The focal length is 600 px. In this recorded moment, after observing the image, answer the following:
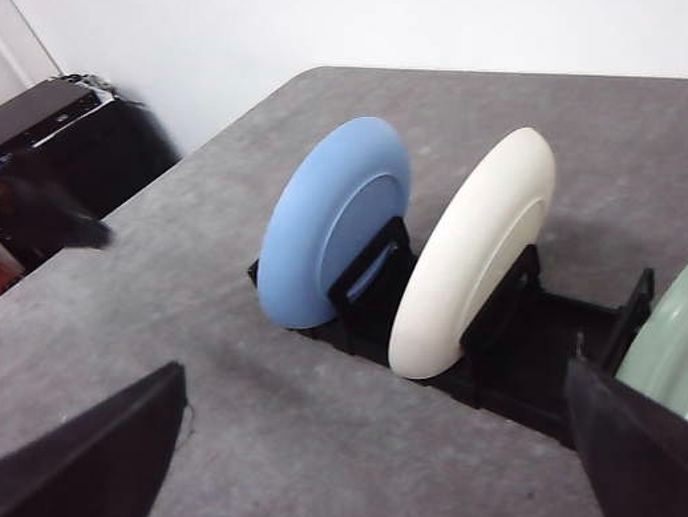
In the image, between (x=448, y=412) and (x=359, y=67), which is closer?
(x=448, y=412)

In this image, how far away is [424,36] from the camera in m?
0.90

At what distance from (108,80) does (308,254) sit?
5.287ft

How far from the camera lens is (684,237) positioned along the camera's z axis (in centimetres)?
50.5

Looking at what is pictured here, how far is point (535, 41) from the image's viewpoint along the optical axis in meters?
0.78

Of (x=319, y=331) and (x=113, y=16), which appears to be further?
(x=113, y=16)

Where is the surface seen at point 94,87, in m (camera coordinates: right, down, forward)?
(-0.729, -0.504, 1.796)

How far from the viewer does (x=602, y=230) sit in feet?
1.79

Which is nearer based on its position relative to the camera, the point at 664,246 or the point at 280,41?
the point at 664,246

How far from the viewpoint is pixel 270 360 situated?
57.9 centimetres

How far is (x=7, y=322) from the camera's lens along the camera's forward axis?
2.644 ft

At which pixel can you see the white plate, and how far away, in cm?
(474, 254), 34.5 cm

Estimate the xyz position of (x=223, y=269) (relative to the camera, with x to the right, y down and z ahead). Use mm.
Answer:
(-143, 12, 725)

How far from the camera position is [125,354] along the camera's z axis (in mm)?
670

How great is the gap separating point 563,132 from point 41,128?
1.43 metres

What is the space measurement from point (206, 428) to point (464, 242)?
319 mm

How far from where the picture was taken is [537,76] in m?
0.80

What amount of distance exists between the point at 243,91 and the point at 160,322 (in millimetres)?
792
